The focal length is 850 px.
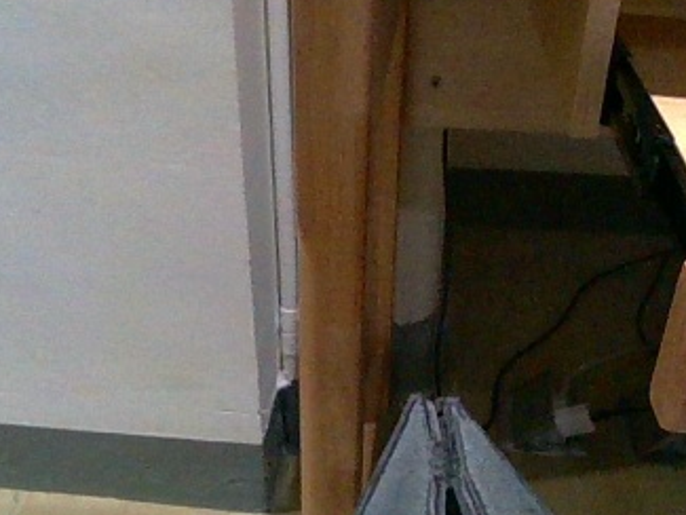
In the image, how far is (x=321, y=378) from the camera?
489mm

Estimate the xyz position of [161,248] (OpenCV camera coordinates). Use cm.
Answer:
(-17.1, -0.9, 80.0)

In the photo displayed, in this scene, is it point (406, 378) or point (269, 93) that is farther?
point (406, 378)

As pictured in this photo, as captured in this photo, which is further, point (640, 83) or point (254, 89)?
point (254, 89)

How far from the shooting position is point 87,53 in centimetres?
70.4

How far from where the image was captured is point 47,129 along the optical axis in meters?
0.742

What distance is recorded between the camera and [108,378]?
88.6 centimetres

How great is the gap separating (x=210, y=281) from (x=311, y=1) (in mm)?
477

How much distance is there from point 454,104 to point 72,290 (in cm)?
43.3

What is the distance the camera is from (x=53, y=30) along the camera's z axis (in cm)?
69.5

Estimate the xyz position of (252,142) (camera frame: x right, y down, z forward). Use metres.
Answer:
(-0.079, -0.101, 0.740)

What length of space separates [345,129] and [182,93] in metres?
0.351

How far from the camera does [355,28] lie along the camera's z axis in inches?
14.88

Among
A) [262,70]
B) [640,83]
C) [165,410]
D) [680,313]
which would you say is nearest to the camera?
[680,313]

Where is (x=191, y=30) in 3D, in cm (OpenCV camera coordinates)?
(-12.4, -18.6, 69.0)

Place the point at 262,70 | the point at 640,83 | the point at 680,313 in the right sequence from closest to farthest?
1. the point at 680,313
2. the point at 640,83
3. the point at 262,70

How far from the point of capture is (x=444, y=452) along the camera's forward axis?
8.7 cm

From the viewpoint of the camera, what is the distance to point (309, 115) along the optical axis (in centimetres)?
40.3

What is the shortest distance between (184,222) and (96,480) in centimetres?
36.0

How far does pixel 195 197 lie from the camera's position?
77.0 centimetres

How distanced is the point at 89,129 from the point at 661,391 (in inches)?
24.03

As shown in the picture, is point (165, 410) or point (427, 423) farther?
point (165, 410)

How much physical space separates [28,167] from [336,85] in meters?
0.464
